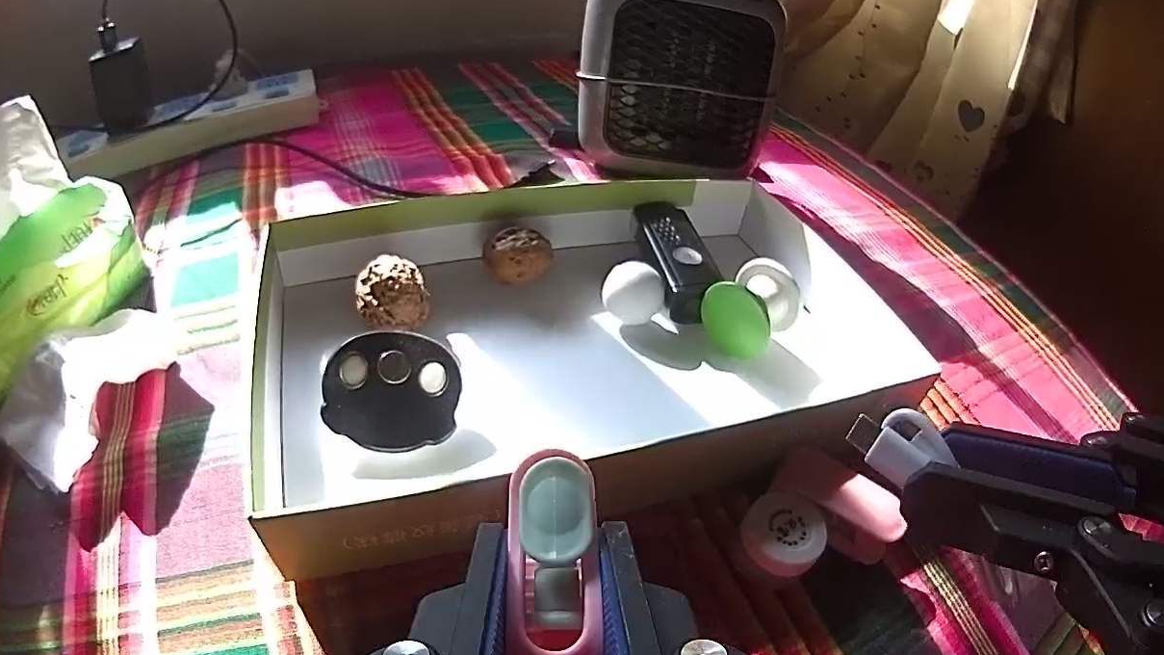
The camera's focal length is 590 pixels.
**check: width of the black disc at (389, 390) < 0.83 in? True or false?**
False

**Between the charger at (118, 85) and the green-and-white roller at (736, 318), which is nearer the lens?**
green-and-white roller

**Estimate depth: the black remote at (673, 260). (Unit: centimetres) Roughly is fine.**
24

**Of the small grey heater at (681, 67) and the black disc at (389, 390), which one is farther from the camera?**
small grey heater

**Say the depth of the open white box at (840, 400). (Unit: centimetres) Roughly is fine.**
17

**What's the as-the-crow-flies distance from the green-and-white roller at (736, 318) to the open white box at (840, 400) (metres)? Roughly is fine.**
0.06

